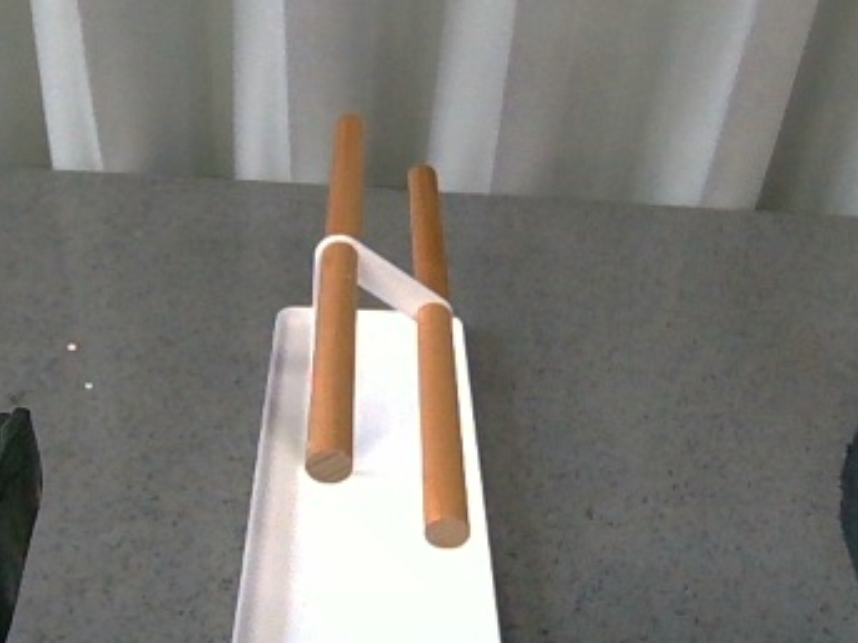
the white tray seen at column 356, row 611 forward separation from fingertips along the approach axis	19.7 cm
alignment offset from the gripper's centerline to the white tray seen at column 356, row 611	left: 0.3 cm and down: 26.0 cm
